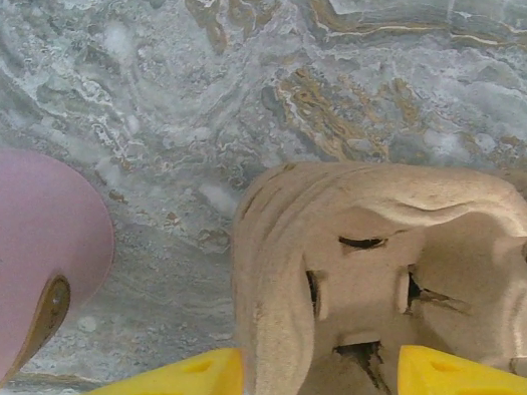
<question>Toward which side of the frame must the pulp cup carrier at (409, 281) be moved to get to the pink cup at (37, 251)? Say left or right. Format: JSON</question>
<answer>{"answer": "left"}</answer>
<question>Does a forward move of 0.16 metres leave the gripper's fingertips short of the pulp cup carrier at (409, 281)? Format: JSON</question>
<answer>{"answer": false}</answer>
